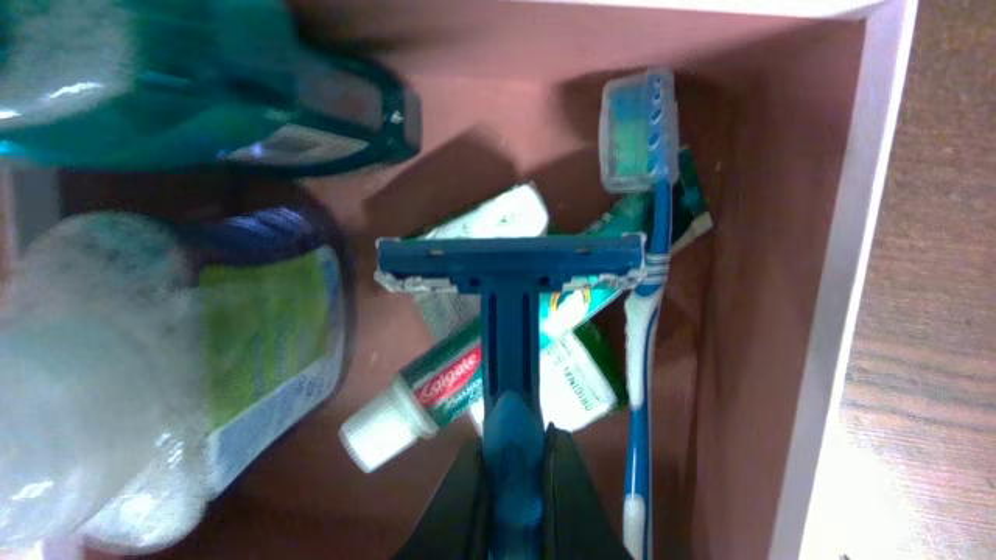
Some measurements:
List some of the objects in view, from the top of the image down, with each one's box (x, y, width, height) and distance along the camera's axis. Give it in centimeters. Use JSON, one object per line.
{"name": "teal mouthwash bottle", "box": [0, 0, 420, 176], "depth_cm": 7.1}
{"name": "pink box", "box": [165, 0, 752, 560], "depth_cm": 13.1}
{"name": "blue toothbrush", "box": [599, 72, 78, 488], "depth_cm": 15.8}

